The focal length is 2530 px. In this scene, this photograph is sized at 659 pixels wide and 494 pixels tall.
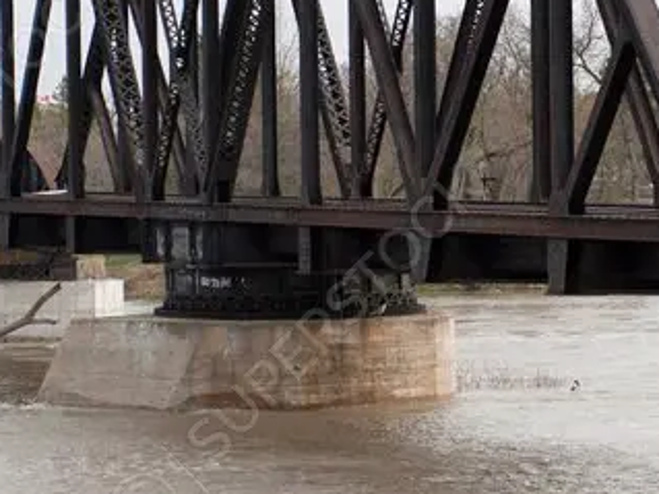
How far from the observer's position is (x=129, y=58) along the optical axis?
50.1 metres

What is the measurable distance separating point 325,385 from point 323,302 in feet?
5.29

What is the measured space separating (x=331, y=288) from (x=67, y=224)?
932 cm

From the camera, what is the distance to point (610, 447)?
37433 mm

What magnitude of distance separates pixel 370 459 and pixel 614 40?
35.0ft

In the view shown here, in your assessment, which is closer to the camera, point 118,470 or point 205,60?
point 118,470

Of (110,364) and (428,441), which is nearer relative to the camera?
(428,441)

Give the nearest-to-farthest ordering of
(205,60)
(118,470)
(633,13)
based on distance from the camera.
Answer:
(633,13) → (118,470) → (205,60)

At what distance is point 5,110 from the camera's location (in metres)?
59.6

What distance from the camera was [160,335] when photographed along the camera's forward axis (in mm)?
46570

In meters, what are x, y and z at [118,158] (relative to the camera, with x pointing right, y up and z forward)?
(-4.51, 1.91, 54.58)

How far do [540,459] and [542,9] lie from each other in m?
7.52

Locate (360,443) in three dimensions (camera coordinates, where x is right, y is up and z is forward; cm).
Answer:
(50, -313, 4041)

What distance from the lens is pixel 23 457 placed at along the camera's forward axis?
3954cm

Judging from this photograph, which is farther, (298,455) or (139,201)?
(139,201)

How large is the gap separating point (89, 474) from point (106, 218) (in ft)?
55.8

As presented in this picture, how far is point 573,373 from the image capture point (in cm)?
5150

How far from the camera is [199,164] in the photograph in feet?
149

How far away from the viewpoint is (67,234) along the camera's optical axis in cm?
5413

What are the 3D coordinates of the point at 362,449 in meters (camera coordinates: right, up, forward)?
(0.52, -3.16, 39.50)

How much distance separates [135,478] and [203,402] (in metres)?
8.89

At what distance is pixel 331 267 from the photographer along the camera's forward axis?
4195 cm

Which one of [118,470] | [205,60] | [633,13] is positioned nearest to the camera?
[633,13]
